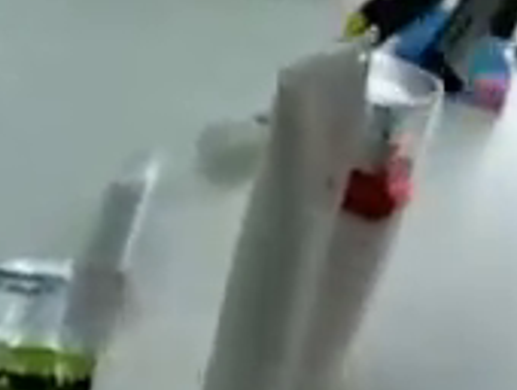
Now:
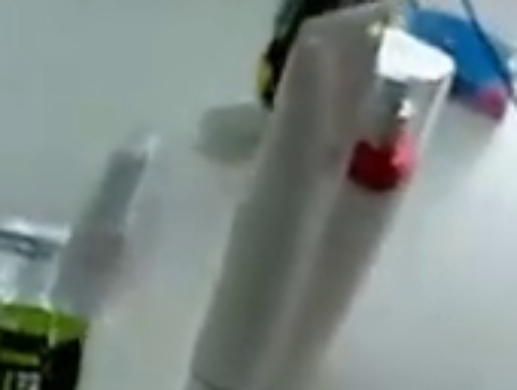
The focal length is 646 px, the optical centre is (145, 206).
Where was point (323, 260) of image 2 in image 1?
[325, 287]
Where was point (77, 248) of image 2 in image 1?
[80, 284]
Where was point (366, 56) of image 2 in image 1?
[355, 85]
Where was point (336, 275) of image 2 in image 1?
[338, 301]
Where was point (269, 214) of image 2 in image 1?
[264, 255]
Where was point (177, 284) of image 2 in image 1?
[183, 313]
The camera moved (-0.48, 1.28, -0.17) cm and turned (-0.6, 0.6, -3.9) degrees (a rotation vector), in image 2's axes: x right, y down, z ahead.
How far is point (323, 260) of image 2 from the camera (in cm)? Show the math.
Same point in image 1: (325, 287)
Lens distortion: too large to triangulate
Estimated depth ≈ 24.9 cm
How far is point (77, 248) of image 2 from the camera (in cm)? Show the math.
Same point in image 1: (80, 284)
Lens distortion: small
Without the rotation = (80, 284) rotated by (0.6, -0.6, 3.9) degrees = (68, 272)
Disparity in y = 272 - 248 = 24 px
Pixels from centre = 272 - 206 = 66 px
Depth = (focal length · move down - pixels from centre · move ahead) / disparity = (646 · 1.28 - 66 · (-0.17)) / 24 = (826.88 - (-11.22)) / 24 = 838.1 / 24 = 34.9 cm
